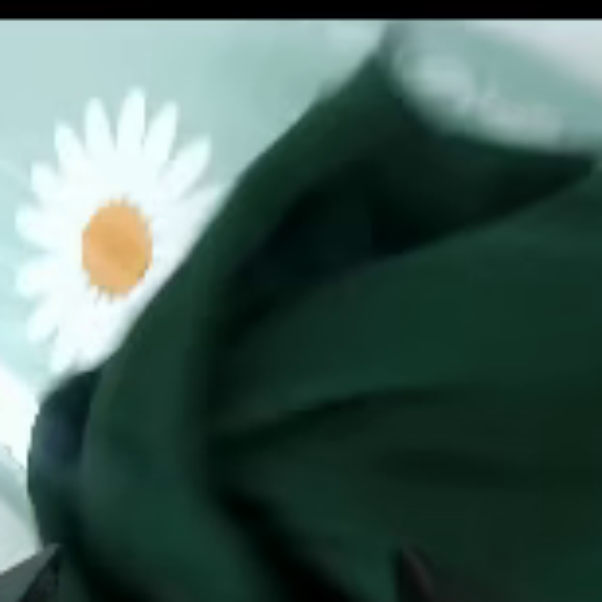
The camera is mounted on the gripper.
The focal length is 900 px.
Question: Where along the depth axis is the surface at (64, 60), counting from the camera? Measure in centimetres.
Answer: roughly 40.3 cm

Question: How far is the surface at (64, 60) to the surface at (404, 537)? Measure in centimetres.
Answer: roughly 25.5 cm

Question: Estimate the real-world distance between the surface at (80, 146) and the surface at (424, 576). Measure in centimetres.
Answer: roughly 28.7 cm

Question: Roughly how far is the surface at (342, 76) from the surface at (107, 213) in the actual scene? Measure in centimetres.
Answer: roughly 12.2 cm

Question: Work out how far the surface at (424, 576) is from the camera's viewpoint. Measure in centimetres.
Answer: roughly 17.5 cm

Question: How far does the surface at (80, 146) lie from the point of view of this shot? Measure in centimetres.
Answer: roughly 40.3 cm

